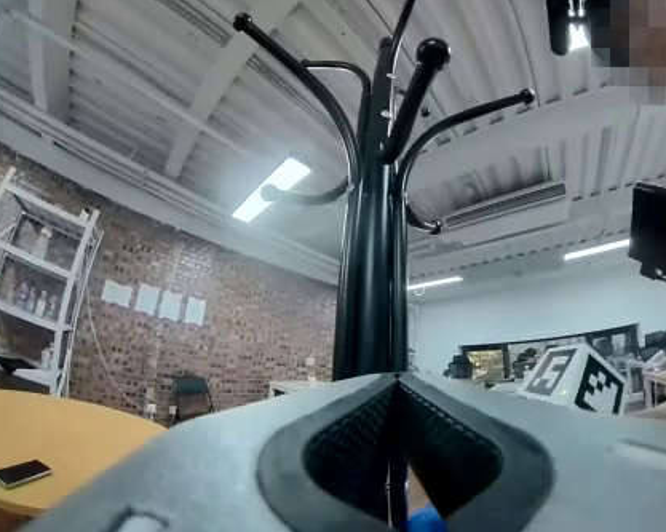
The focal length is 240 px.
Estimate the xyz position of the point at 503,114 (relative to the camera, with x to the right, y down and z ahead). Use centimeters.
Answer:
(140.4, -134.4, 150.1)

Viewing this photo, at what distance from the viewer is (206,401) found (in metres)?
2.787

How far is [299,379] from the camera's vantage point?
3777 millimetres

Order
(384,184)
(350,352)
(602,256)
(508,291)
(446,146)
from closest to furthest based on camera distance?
(350,352)
(384,184)
(446,146)
(602,256)
(508,291)

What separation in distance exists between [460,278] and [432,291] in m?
1.283

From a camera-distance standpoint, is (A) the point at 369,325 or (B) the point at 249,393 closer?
(A) the point at 369,325

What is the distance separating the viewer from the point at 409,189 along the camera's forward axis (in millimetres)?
2289

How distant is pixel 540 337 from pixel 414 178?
3974 millimetres

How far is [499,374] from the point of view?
3955mm

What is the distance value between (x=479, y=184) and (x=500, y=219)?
514mm

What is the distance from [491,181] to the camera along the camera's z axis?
7.517 feet

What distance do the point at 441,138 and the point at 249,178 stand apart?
2.285m

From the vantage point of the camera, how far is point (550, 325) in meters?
3.237

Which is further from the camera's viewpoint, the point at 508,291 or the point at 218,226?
the point at 508,291

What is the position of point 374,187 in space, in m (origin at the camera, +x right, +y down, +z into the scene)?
(0.037, -0.075, 0.219)

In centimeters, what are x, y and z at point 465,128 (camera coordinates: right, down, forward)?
(115.2, -128.0, 177.1)

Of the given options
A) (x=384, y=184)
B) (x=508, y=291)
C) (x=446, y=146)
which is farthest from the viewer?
(x=508, y=291)

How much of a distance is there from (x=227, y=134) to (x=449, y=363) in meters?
5.598

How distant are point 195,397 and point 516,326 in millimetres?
5342

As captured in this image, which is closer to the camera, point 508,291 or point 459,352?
point 508,291

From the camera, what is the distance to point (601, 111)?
0.906 m

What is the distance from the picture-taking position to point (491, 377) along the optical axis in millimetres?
4067

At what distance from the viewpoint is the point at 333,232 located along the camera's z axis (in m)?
3.929
